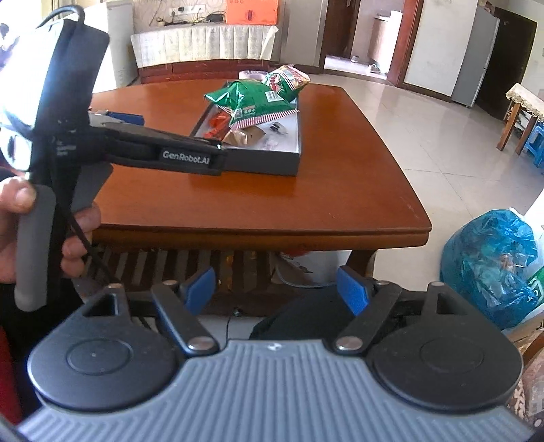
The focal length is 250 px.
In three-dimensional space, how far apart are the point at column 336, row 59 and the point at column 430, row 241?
3.04m
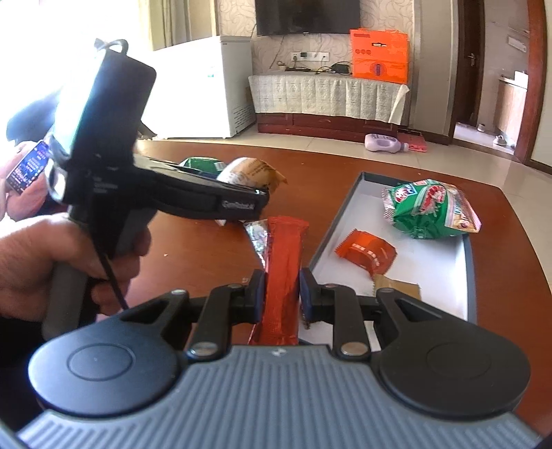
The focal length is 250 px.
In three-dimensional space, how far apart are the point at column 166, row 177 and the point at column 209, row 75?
1.95m
